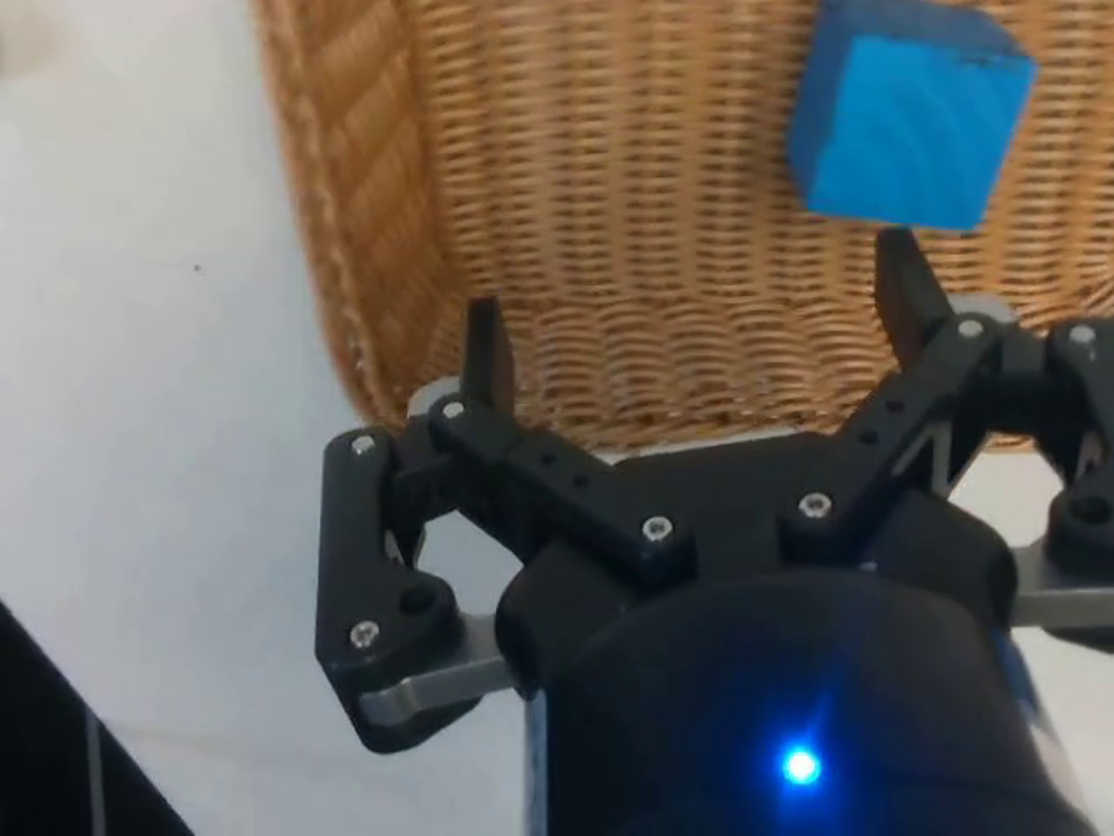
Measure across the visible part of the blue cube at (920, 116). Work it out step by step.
Physical size ≈ 6.7 cm
Endpoints: (797, 94), (1014, 133)
Size in pixels = sqrt((1014 - 797)^2 + (133 - 94)^2) = 220 px
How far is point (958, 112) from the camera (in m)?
0.280
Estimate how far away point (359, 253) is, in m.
0.327
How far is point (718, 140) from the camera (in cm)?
34.5
